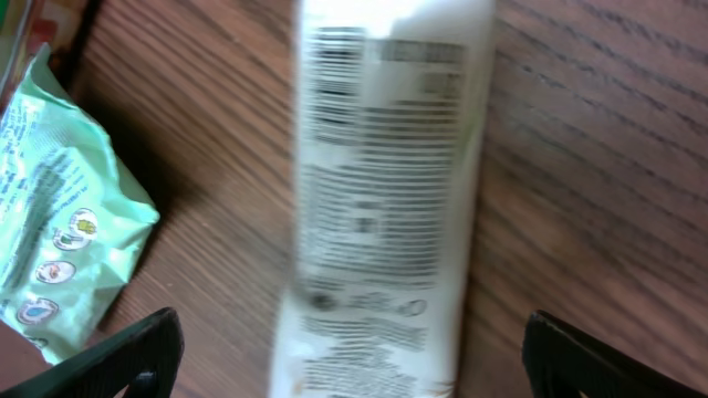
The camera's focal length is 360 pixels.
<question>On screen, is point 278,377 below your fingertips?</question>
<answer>Yes.</answer>
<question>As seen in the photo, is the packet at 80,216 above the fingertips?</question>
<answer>Yes.</answer>
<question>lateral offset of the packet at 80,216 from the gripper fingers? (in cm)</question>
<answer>About 10.1 cm left, I think.</answer>
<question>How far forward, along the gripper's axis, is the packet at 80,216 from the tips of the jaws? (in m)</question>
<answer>Approximately 0.045 m.</answer>
